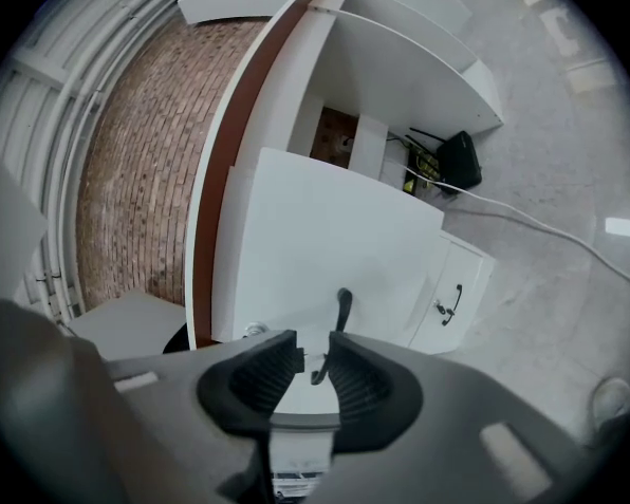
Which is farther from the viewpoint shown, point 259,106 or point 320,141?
point 320,141

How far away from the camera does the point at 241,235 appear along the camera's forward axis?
24.1 cm

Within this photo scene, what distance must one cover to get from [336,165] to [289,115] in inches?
24.87

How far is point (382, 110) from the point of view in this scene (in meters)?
0.521

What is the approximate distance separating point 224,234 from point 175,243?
802 mm

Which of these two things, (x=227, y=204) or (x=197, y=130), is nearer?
(x=227, y=204)

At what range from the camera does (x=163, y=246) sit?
2.347 feet

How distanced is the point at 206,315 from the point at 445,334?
0.601 m

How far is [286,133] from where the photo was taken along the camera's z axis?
229 millimetres

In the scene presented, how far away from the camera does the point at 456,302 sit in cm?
34.4

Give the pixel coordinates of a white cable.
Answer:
[566, 235]

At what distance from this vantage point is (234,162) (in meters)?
0.222

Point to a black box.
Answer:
[459,159]

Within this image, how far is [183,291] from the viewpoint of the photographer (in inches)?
30.39

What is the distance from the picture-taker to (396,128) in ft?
2.028

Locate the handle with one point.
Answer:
(344, 306)

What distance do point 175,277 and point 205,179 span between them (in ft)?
3.057

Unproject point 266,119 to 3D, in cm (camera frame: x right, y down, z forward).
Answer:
(-8.0, -22.3, 21.9)

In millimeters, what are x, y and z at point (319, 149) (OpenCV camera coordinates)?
(28, -540, 760)

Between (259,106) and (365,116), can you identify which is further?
(365,116)

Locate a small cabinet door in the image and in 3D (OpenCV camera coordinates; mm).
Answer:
(452, 295), at (358, 112, 336)
